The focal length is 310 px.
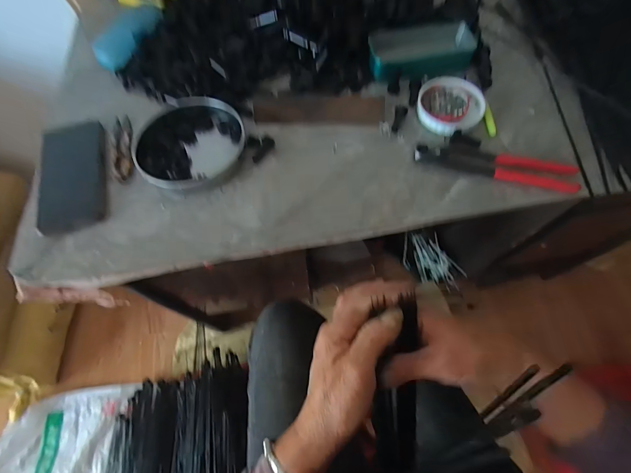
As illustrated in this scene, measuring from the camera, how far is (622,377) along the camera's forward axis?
0.849m

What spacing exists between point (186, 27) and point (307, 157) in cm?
33.8

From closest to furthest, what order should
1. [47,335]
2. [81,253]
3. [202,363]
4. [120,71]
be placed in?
1. [81,253]
2. [120,71]
3. [202,363]
4. [47,335]

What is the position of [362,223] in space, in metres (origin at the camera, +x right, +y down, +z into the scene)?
(0.058, -0.016, 0.387)

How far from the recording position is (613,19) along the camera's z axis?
1.624 feet

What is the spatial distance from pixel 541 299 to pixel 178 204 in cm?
125.3

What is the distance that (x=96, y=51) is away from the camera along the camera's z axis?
1.598 feet

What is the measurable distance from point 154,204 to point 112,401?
95.9 cm

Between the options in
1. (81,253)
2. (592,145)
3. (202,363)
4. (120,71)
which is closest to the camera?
(81,253)

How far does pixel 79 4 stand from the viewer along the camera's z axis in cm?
65.7

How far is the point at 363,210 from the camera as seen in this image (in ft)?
1.277

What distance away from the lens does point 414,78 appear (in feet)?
1.525

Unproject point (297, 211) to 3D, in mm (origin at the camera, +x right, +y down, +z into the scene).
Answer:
(-23, -32, 392)

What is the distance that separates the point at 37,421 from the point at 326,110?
1.290m

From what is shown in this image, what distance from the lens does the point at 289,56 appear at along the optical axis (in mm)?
503

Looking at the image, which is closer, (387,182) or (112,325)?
(387,182)

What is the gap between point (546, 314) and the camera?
1114 mm

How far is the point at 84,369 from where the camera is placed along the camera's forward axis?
105.7cm

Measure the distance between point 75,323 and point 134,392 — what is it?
33.7 centimetres

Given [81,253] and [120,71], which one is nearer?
[81,253]

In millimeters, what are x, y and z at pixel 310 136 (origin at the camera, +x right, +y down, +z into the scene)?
(-6, -141, 439)

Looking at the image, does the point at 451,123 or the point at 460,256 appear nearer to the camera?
the point at 451,123

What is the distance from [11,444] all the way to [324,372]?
4.264ft
